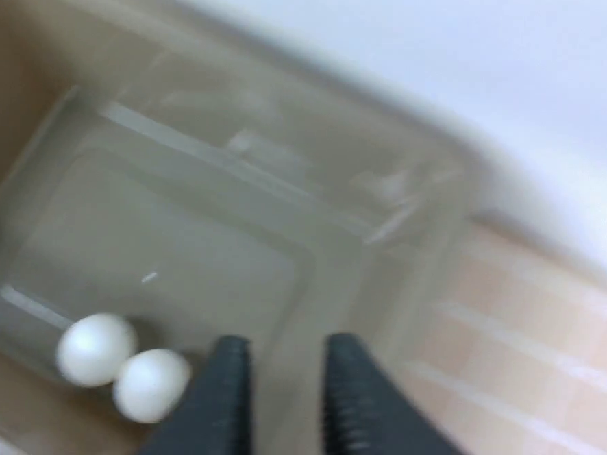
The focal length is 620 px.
<question>How wide is the plain ball near 99,340 from the gripper's point of view? (Unit: cm) A rough figure will do. Format: JSON</question>
<answer>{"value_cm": 4}</answer>
<question>How far into the scene is the plain ball near 99,340, counting from the camera? (Unit: cm) A rough figure will do. Format: JSON</question>
<answer>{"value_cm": 35}</answer>
